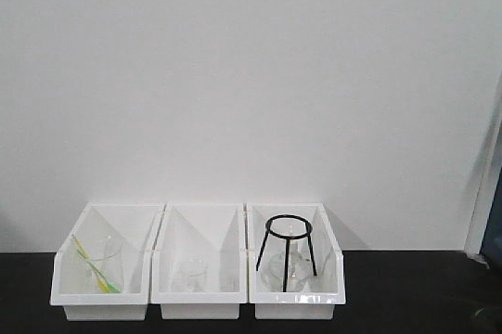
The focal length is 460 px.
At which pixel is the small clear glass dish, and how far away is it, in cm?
(191, 276), 85.4 cm
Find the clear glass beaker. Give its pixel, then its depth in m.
(102, 250), 0.928 m
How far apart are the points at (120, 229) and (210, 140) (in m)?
0.260
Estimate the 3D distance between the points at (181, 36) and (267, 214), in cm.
37.1
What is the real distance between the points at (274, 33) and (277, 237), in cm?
39.2
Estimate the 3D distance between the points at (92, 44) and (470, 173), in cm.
75.1
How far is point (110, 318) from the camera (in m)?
0.768
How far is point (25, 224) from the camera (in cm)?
94.0
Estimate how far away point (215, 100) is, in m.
0.833
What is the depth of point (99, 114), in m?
0.839
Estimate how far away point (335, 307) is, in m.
0.745
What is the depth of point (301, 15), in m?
0.772
